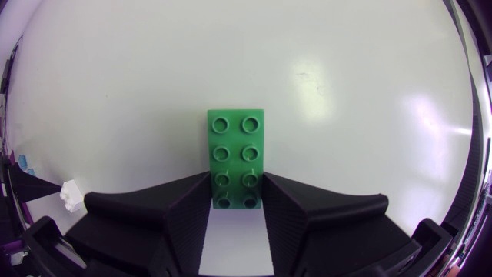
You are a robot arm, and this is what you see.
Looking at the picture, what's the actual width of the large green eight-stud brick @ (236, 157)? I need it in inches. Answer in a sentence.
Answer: It measures about 1.3 inches.
